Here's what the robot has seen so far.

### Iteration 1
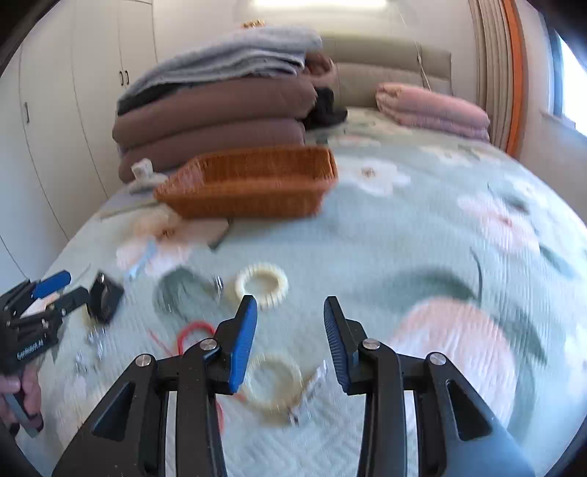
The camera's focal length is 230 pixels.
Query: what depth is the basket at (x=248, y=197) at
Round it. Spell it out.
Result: Twenty-nine centimetres
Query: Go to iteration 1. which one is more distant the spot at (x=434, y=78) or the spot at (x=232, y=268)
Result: The spot at (x=434, y=78)
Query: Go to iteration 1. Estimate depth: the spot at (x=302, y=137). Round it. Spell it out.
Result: Fifty-four centimetres

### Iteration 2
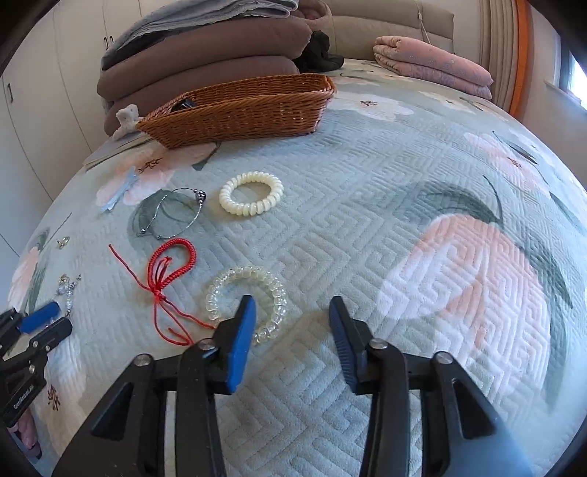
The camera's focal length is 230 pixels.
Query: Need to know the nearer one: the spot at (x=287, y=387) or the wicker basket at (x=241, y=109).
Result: The spot at (x=287, y=387)
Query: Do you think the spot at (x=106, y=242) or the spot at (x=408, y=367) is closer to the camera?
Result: The spot at (x=408, y=367)
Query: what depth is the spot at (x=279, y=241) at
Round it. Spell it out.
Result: Sixteen centimetres
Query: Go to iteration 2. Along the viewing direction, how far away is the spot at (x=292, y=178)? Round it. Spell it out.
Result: Twenty-one centimetres
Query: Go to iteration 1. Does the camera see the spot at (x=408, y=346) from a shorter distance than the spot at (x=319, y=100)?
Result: Yes
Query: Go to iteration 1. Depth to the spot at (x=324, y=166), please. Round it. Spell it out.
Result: Thirty-six centimetres
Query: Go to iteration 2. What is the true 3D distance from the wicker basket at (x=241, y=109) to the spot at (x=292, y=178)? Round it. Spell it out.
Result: Twelve centimetres
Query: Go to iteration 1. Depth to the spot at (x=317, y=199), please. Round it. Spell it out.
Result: Twenty-nine centimetres
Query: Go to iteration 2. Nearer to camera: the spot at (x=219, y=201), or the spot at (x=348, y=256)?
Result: The spot at (x=348, y=256)
